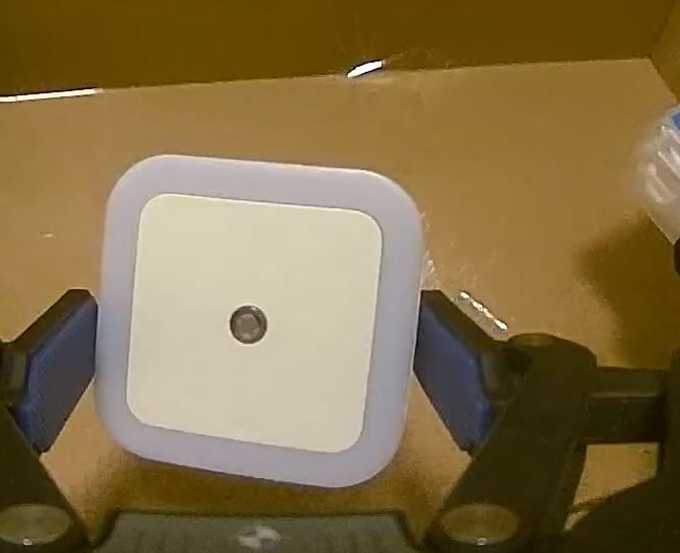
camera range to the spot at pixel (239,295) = 13.6 centimetres
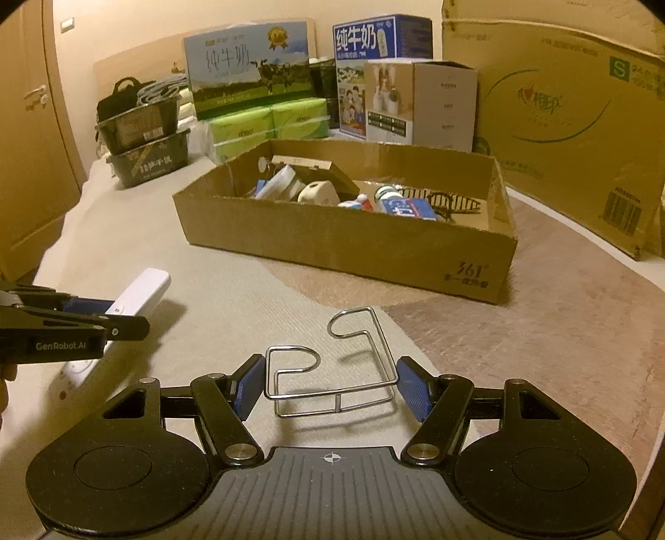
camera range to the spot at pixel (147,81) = 113.5 centimetres
